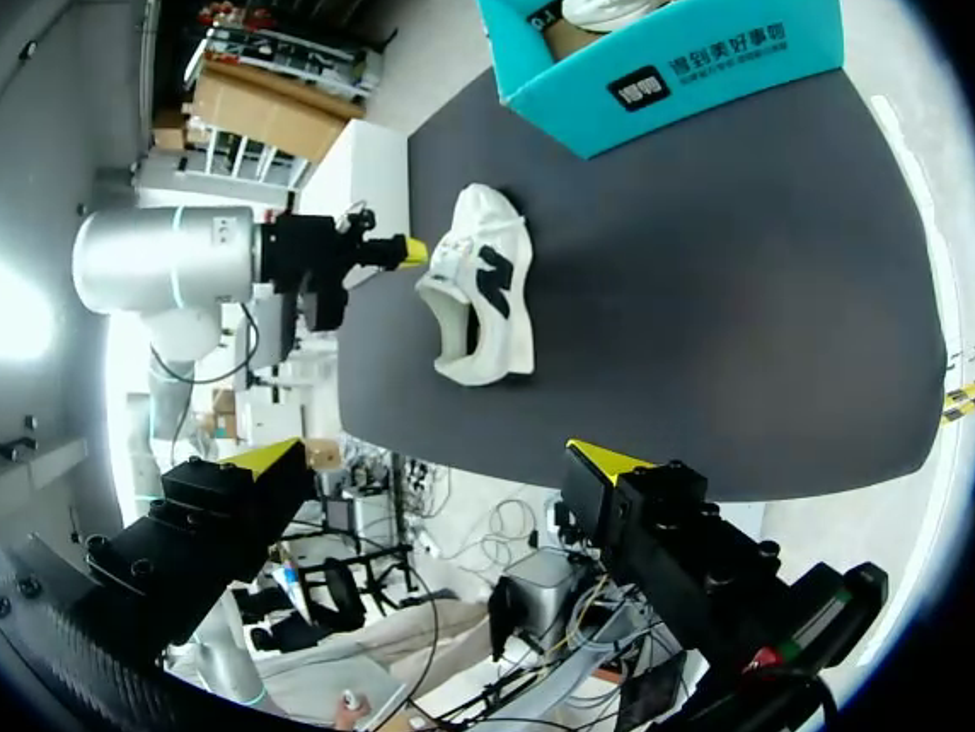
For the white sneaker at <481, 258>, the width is 0.14 metres.
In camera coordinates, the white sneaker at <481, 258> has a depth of 0.45 metres.
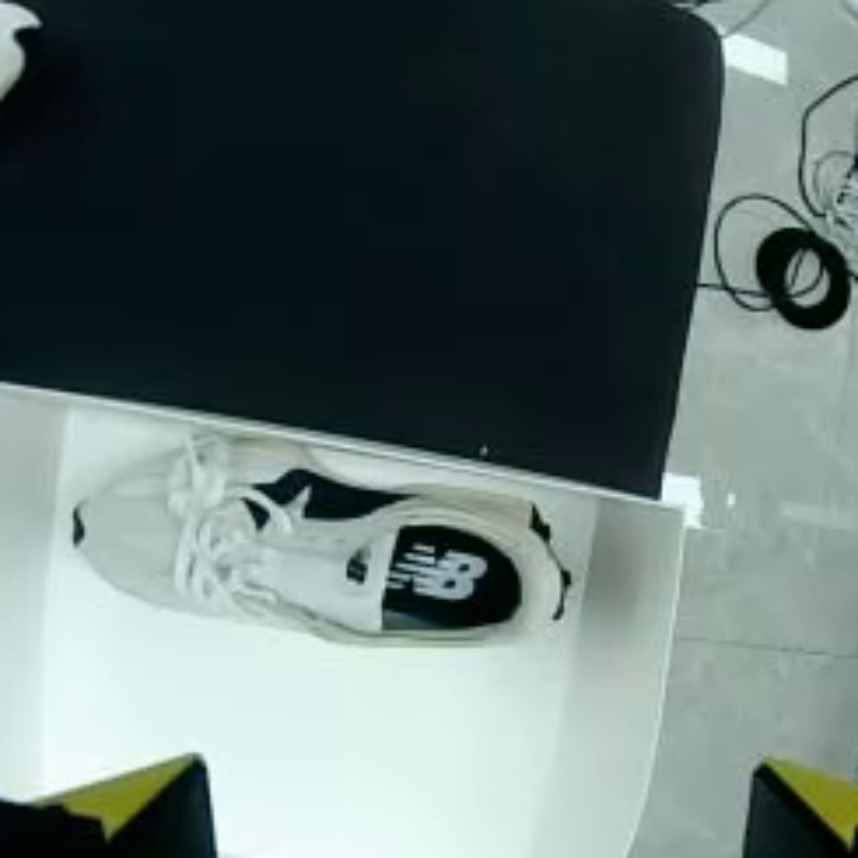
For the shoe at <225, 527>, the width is 0.08 metres.
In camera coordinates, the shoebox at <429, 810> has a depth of 0.48 metres.
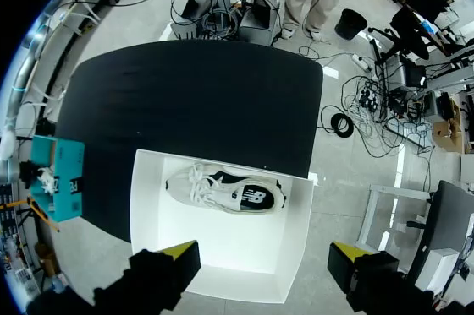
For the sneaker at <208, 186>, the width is 0.09 metres.
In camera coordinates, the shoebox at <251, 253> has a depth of 0.48 metres.
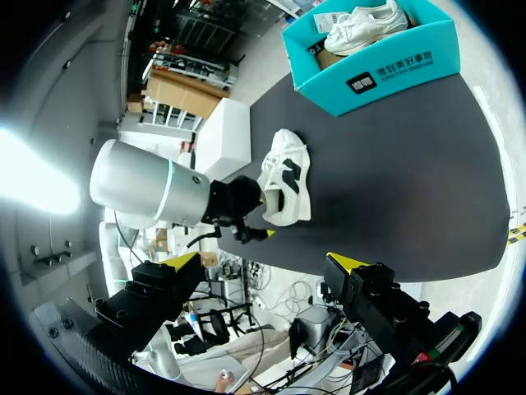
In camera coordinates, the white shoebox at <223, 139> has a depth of 0.65 metres.
